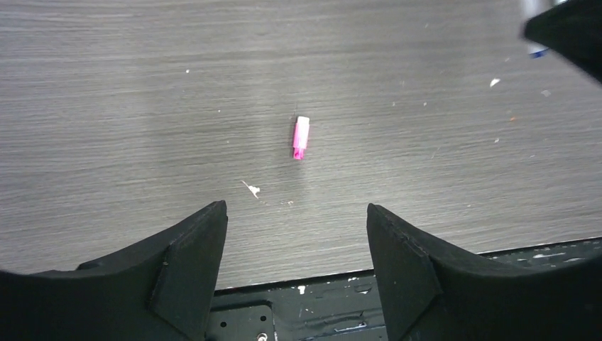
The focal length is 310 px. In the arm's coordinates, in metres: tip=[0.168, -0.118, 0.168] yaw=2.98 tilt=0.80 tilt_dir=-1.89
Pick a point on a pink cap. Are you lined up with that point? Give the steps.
Pink cap: at (302, 127)
Going straight down, the gripper lands at: (273, 176)
Error right in the image: about 0.027 m
Error up in the image: about 0.048 m
Image right, in the arm's axes = (cos(yaw), sin(yaw)) = (cos(2.98), sin(2.98)) = (-0.987, 0.161)
Image up, in the arm's axes = (-sin(yaw), cos(yaw)) = (-0.161, -0.987)
Move = error right * image right + error up * image up = 0.027 * (-0.987, 0.161) + 0.048 * (-0.161, -0.987) = (-0.034, -0.043) m
Goal = tip + move = (0.168, -0.118) + (-0.034, -0.043) = (0.134, -0.161) m
Length of the move = sqrt((-0.034)^2 + (-0.043)^2) = 0.055 m
Lined up (within 0.02 m)? 0.055 >= 0.02, so no
